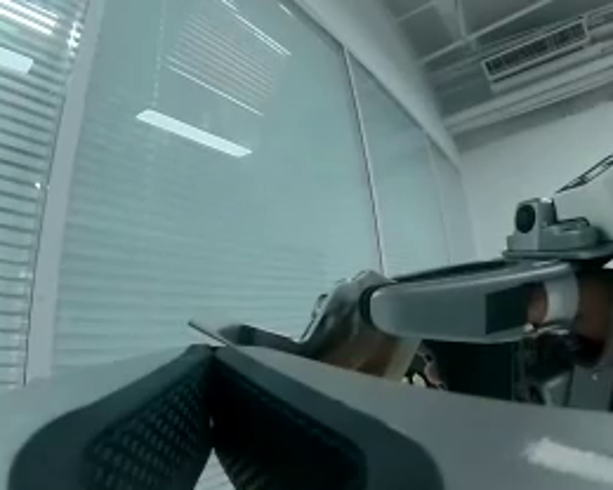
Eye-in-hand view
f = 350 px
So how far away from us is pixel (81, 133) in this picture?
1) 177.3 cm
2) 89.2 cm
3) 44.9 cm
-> 3
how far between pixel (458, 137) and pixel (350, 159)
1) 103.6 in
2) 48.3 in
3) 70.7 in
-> 1
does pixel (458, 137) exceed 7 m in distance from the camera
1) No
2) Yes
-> 1
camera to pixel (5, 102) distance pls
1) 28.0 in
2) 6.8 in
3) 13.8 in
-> 3
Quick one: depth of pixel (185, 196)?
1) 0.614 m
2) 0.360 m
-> 1
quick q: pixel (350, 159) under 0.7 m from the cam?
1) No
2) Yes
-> 1
